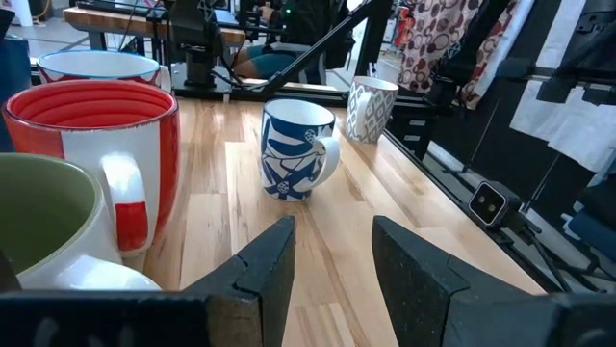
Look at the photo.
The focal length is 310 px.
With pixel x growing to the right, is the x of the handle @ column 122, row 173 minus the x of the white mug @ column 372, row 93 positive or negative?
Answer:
negative
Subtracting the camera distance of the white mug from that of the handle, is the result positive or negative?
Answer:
negative
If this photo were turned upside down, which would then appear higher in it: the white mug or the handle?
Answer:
the handle
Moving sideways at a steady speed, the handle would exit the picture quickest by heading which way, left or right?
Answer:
left
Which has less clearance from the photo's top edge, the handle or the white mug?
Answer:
the white mug
